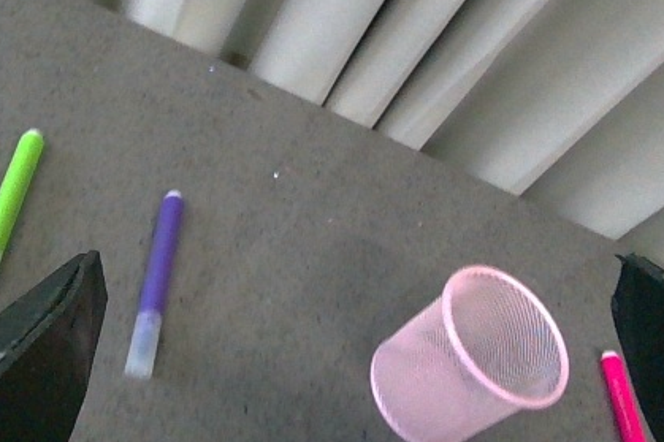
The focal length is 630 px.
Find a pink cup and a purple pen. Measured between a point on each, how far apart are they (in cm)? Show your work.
Pink cup: pixel (460, 360), depth ≈ 35.4 cm
Purple pen: pixel (140, 366), depth ≈ 36.4 cm
Offset in the image plane ≈ 18.2 cm
Depth offset = 36.4 - 35.4 = 1.0 cm
Straight-line distance = √(offset in the image plane² + depth offset²) = √(18.2² + 1.0²) = 18.2 cm
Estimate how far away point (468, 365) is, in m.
0.351
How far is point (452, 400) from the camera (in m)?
0.369
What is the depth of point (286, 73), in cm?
60.6
